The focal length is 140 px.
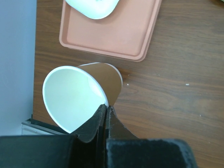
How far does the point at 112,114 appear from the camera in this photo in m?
0.113

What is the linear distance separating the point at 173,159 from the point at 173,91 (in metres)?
0.356

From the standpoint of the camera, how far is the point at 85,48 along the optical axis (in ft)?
1.173

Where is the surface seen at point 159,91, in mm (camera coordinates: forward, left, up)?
(365, -127, -21)

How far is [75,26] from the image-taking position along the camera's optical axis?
1.216 feet

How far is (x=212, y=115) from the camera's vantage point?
34.2 cm

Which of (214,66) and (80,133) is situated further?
(214,66)

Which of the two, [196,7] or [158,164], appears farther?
[196,7]

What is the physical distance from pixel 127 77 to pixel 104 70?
0.212m

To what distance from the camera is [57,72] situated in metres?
0.157

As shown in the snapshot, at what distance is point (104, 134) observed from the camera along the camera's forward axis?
0.079 metres

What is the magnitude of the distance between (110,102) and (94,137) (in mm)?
79

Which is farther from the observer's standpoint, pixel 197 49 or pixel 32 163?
pixel 197 49

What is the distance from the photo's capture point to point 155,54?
35.0 cm

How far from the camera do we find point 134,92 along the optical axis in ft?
1.255

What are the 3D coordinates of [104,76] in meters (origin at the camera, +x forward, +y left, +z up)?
(0.158, 0.008, 0.009)

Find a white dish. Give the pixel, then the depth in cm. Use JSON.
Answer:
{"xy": [93, 6], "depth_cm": 31.7}

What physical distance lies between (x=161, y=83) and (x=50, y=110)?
0.282 metres

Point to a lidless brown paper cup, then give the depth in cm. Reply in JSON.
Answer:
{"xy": [73, 98], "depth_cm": 19.3}
